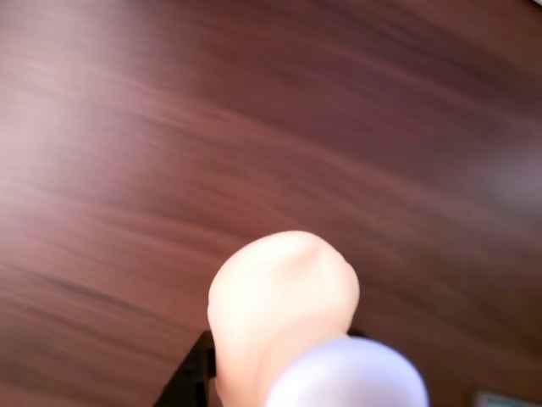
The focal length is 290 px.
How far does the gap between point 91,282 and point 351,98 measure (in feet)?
0.526

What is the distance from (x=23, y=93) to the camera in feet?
0.446

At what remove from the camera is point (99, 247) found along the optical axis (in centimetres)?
14.1

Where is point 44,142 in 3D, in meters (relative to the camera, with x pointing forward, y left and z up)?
(0.137, 0.105, 0.031)

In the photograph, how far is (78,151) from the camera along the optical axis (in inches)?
5.49

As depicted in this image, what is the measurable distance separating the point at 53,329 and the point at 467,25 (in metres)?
0.271

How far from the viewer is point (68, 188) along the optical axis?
0.139m

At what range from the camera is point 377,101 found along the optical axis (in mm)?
160

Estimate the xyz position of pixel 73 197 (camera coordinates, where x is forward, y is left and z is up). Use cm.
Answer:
(13.9, 9.3, 0.5)

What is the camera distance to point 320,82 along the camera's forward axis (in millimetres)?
155

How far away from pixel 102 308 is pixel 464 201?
7.86 inches

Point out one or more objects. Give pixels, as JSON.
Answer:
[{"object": "duck", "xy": [284, 306]}]

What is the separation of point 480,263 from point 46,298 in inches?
9.03

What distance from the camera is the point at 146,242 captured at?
0.144 meters

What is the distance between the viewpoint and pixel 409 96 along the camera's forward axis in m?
0.162
